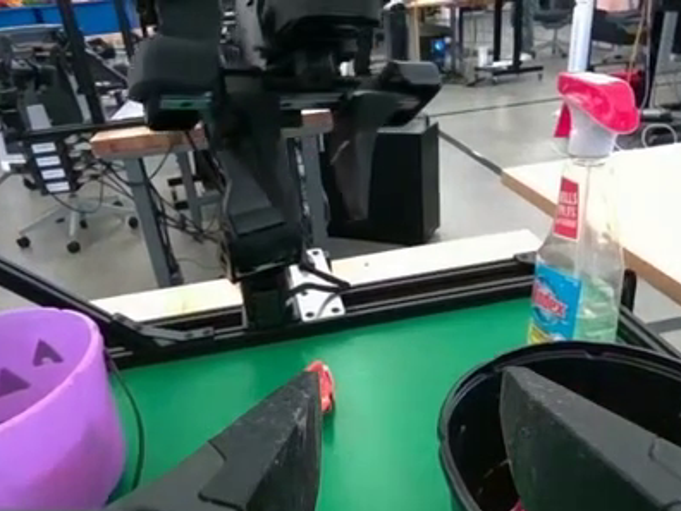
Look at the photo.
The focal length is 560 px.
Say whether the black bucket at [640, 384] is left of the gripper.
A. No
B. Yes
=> A. No
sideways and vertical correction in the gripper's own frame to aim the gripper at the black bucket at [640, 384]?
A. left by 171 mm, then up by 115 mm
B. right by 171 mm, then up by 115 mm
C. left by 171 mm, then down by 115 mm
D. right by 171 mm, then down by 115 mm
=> D. right by 171 mm, then down by 115 mm
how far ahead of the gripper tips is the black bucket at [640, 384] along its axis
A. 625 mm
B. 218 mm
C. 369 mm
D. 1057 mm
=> B. 218 mm
